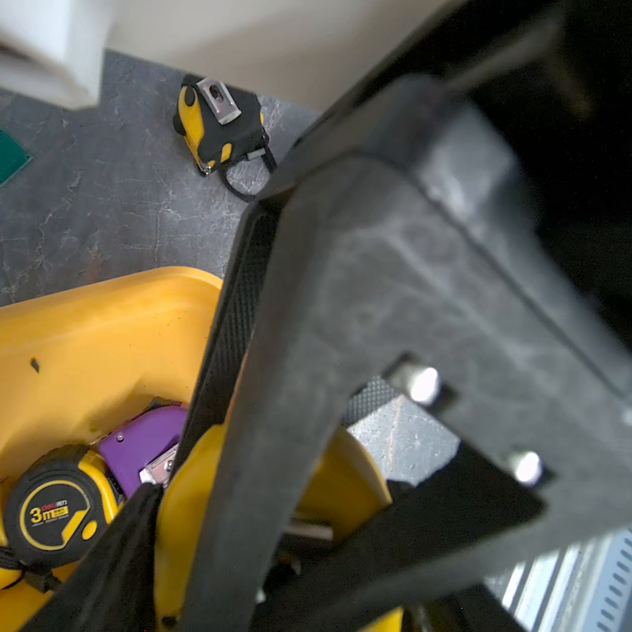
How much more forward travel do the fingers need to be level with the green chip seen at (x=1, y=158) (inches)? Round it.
approx. 8 inches

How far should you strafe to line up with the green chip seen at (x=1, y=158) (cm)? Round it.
19 centimetres left

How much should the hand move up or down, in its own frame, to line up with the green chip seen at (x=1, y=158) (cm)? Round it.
6 centimetres up

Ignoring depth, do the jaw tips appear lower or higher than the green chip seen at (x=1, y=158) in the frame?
lower

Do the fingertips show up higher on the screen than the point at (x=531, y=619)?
yes

